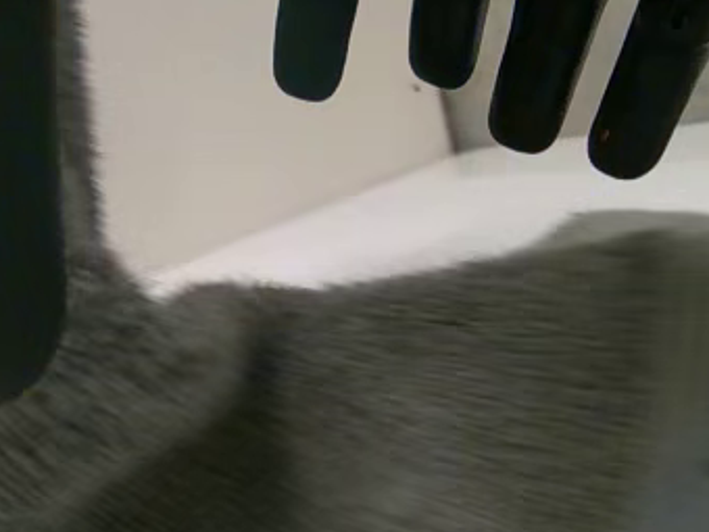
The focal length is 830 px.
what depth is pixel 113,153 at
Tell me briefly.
The distance between the lens and pixel 113,153 is 26.9in.
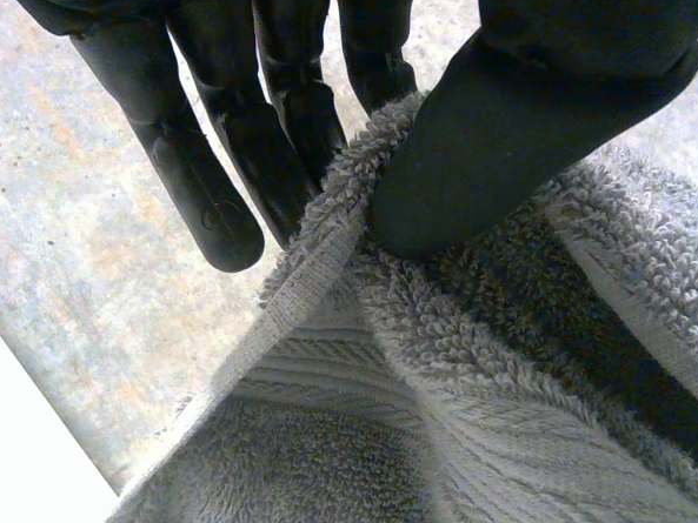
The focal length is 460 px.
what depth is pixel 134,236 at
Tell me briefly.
The distance between the lens and pixel 134,236 is 26.6in.
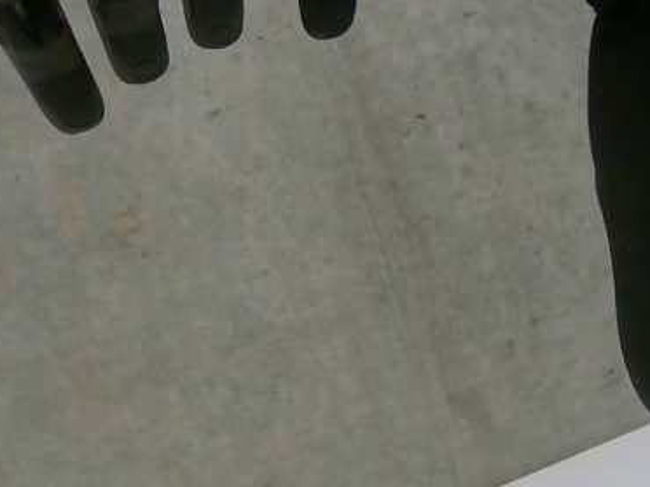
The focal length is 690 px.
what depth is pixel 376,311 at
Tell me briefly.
The distance between the lens and pixel 376,311 is 29.3in.
